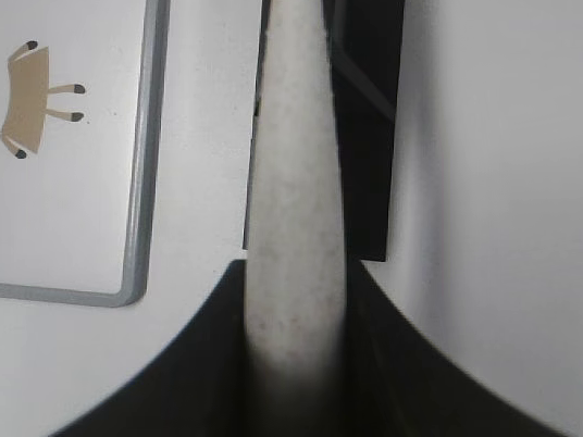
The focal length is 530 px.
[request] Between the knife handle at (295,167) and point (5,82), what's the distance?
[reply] 27.5 centimeters
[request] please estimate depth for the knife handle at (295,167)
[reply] 9.9 centimeters
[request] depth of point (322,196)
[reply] 9.9 centimeters
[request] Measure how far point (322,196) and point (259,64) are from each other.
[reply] 21.4 centimeters
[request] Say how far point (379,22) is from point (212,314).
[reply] 23.4 centimeters
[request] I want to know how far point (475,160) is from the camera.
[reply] 28.4 centimeters
